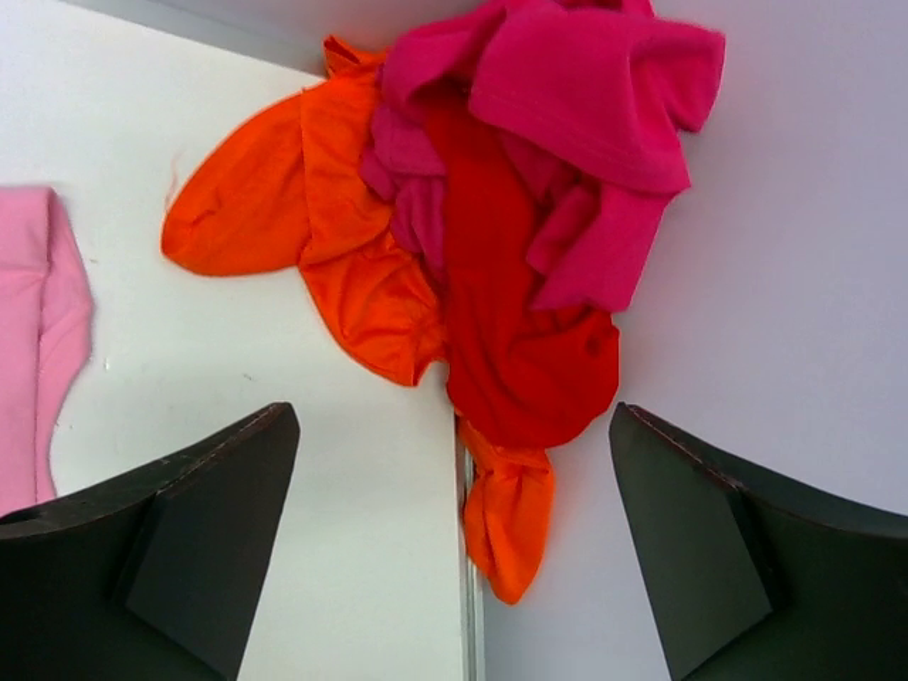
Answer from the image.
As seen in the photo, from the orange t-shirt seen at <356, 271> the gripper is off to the right.
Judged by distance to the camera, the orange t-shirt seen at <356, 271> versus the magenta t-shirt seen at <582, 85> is farther.
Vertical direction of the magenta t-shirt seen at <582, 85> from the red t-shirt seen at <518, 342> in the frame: up
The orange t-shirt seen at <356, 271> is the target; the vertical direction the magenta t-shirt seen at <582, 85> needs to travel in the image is down.
